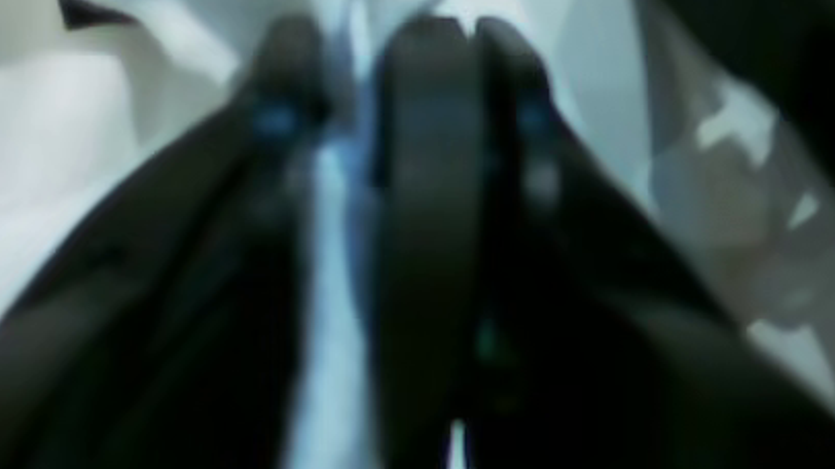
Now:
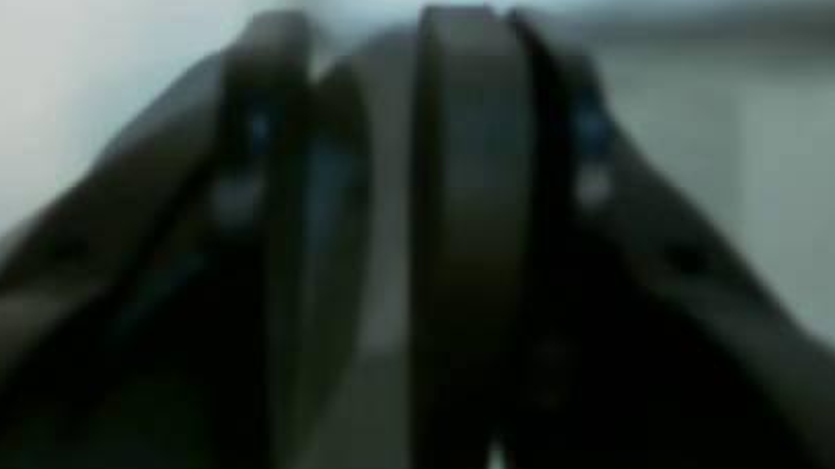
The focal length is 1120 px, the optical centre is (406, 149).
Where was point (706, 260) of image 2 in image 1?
on the gripper
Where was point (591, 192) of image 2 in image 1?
on the gripper
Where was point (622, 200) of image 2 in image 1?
on the gripper
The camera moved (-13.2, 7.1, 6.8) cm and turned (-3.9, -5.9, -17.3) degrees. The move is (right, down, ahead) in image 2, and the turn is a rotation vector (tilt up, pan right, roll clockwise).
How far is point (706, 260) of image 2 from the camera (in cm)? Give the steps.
Same point in image 1: it moves with the camera, so can't triangulate
Estimated depth ≈ 8.3 cm
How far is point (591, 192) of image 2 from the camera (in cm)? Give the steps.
Same point in image 1: it moves with the camera, so can't triangulate
Estimated depth ≈ 8.9 cm
